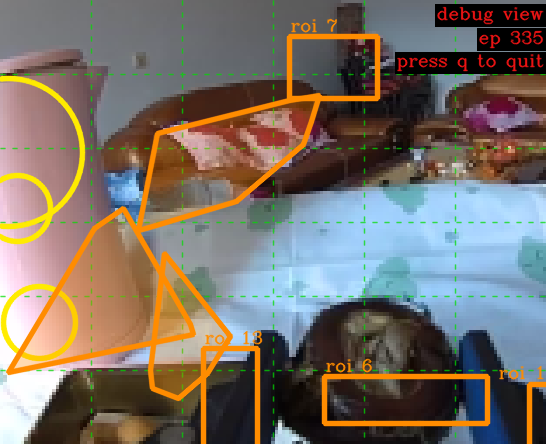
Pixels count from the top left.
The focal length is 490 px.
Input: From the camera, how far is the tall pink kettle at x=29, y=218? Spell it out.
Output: Thirty centimetres
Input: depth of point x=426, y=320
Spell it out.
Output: Eleven centimetres
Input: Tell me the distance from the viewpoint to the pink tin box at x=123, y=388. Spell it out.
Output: Twenty-seven centimetres
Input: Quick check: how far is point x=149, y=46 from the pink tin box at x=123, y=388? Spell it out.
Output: Two hundred ninety-seven centimetres
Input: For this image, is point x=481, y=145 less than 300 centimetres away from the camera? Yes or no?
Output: Yes
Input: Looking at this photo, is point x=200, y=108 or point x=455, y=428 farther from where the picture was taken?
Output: Point x=200, y=108
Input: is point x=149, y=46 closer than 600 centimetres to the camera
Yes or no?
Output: Yes
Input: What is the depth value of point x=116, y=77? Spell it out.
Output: Two hundred seventy-three centimetres
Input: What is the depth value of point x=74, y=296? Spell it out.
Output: Thirty-three centimetres
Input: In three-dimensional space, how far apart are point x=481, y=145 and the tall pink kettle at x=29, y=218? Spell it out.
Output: Two hundred twenty-four centimetres
